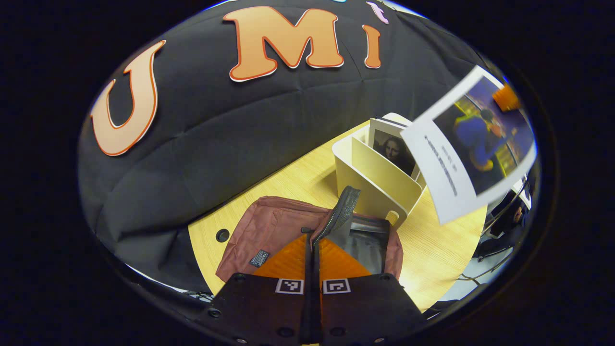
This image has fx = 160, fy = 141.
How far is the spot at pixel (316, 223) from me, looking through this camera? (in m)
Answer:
About 0.334 metres.
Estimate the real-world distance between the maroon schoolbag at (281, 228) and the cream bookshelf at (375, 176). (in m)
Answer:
approx 0.286 metres
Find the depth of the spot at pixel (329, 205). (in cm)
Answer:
Looks like 45.3 centimetres.
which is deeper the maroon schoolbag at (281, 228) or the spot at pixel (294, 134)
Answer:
The spot at pixel (294, 134) sits farther back.
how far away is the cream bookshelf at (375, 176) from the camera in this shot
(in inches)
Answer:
Looks like 15.3 inches.
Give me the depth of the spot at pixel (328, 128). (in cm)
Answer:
Depth: 57.9 centimetres.
